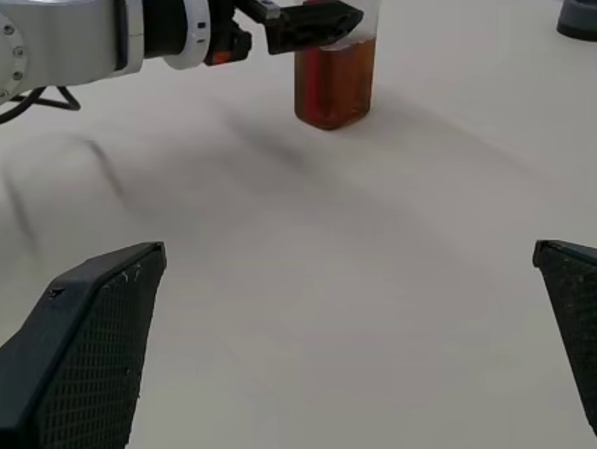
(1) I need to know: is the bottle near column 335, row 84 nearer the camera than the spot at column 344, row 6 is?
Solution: No
